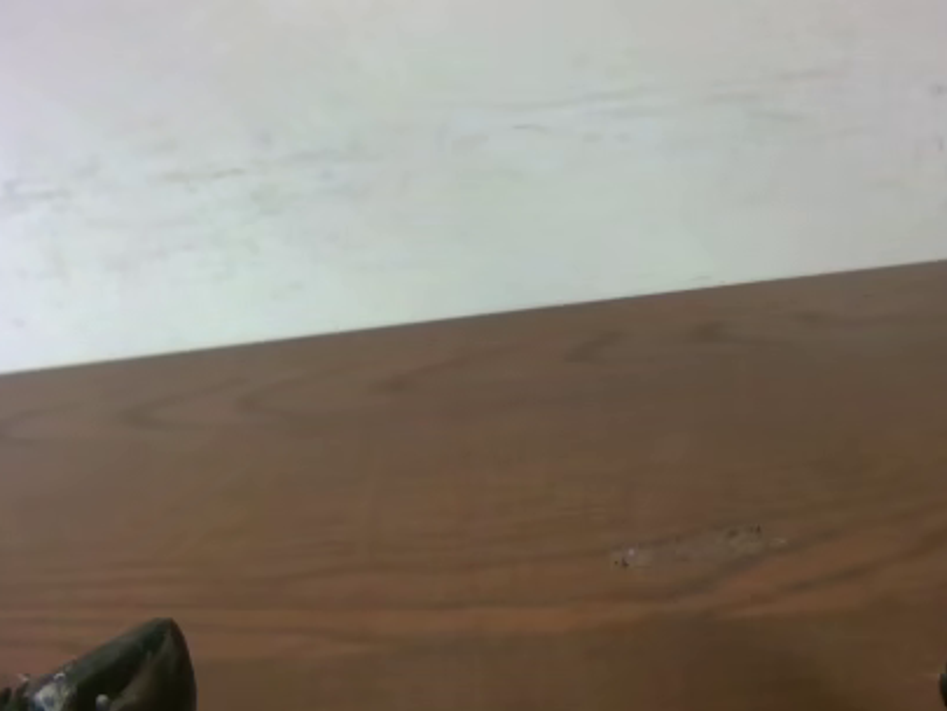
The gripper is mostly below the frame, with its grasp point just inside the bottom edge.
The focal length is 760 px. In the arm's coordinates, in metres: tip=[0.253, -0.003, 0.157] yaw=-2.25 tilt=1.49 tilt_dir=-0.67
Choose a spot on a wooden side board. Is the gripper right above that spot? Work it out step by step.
Wooden side board: at (567, 553)
Going straight down, the gripper lands: below the picture
Offset right in the picture ≈ -0.020 m
Offset up in the picture ≈ 0.215 m
Picture right, in the arm's axes = (cos(yaw), sin(yaw)) = (cos(-2.25), sin(-2.25)) = (-0.628, -0.778)
Picture up, in the arm's axes = (-sin(yaw), cos(yaw)) = (0.778, -0.628)
Move = offset right * picture right + offset up * picture up = -0.020 * (-0.628, -0.778) + 0.215 * (0.778, -0.628) = (0.180, -0.119) m
Goal = tip + move = (0.253, -0.003) + (0.180, -0.119) = (0.433, -0.122) m
Distance to move = sqrt(0.180^2 + (-0.119)^2) = 0.216 m
Lined up (within 0.02 m)? 0.216 >= 0.02, so no
